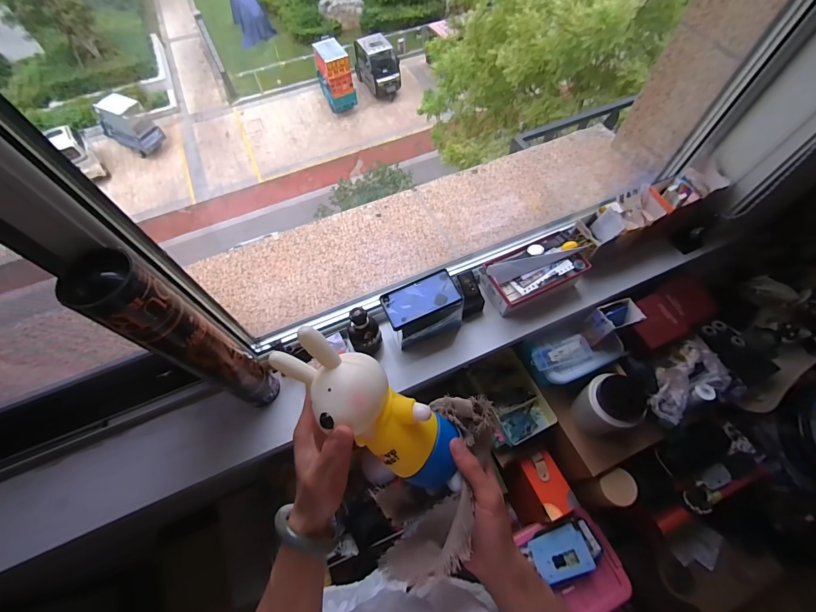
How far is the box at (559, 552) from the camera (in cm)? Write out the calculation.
Edge pixels: (536, 569), (597, 541)
Actual size ≈ 14.8 cm
Size in pixels = √((597 − 536)² + (569 − 541)²) = 67 px
Focal length ≈ 350 px
Depth = focal length × actual size / size in pixels = 350 × 14.8 / 67 = 77.3 cm
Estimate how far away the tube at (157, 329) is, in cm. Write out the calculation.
Edge pixels: (65, 269), (279, 383)
Actual size ≈ 33.9 cm
Size in pixels = √((279 − 65)² + (383 − 269)²) = 242 px
Depth = focal length × actual size / size in pixels = 350 × 33.9 / 242 = 49.0 cm
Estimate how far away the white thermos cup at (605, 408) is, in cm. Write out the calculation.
Edge pixels: (571, 405), (648, 405)
Actual size ≈ 16.0 cm
Size in pixels = 648 − 571 = 77 px
Depth = focal length × actual size / size in pixels = 350 × 16.0 / 77 = 72.7 cm
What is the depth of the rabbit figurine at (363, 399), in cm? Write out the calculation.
Edge pixels: (290, 355), (454, 491)
Actual size ≈ 20.1 cm
Size in pixels = √((454 − 290)² + (491 − 355)²) = 213 px
Depth = focal length × actual size / size in pixels = 350 × 20.1 / 213 = 33.0 cm
